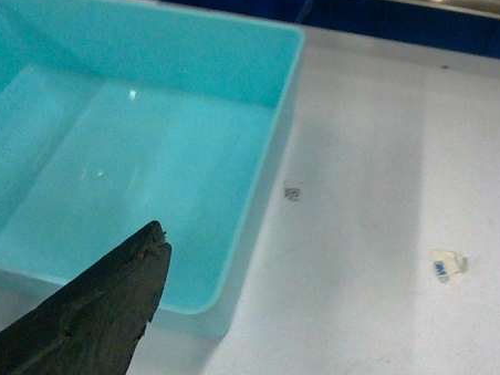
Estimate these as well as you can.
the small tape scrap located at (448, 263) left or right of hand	right
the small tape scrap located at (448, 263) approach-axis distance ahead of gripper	7.0in
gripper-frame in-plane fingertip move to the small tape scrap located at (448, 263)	right: 3.8in and down: 7.6in
